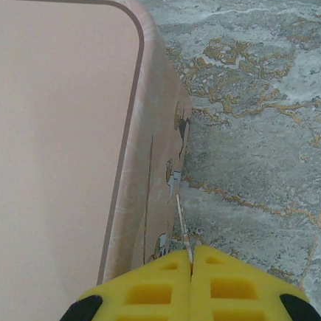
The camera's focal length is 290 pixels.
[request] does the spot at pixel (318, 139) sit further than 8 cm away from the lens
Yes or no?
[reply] Yes
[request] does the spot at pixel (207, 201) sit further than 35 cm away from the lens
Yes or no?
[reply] No
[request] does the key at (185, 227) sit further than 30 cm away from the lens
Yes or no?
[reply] No
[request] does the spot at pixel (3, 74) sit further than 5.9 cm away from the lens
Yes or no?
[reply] Yes
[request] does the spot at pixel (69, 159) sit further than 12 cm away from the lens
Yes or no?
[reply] No
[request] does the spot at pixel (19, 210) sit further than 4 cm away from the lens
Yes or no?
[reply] Yes
